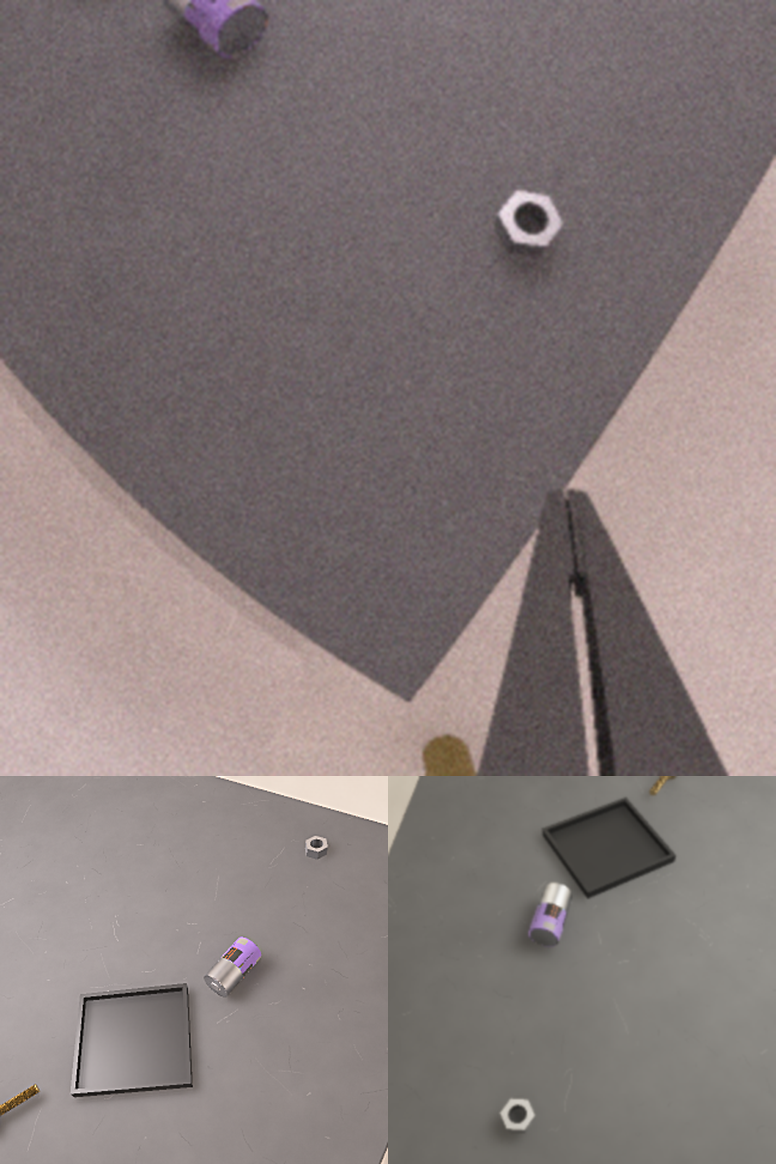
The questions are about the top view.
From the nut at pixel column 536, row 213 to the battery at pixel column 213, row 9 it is 0.199 m.
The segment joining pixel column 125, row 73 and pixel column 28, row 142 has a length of 0.068 m.
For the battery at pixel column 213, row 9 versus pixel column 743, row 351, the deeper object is pixel column 743, row 351.
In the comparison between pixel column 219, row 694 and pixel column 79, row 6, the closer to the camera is pixel column 79, row 6.
